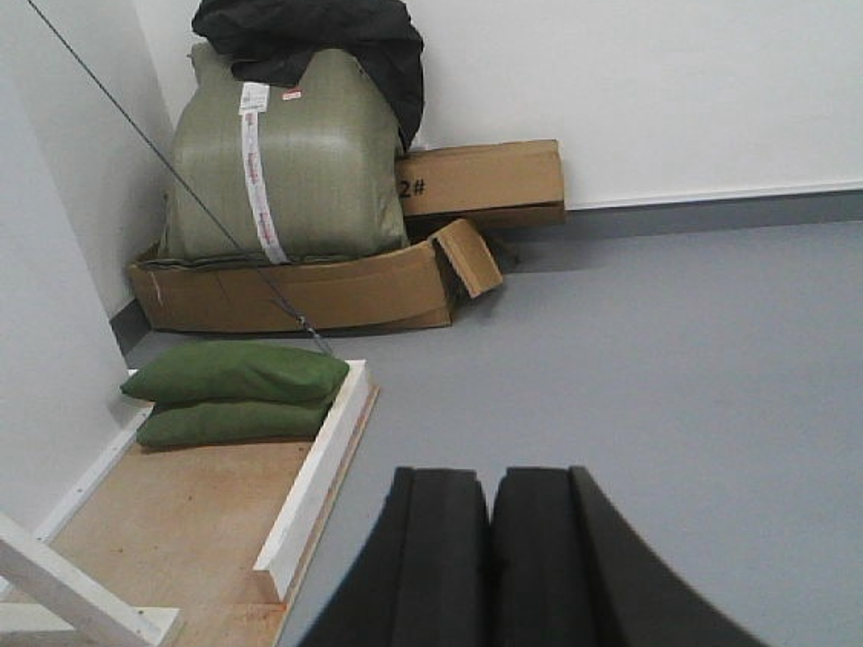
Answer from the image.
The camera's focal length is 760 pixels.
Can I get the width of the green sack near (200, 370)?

0.13 metres

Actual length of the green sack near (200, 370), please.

0.45 metres

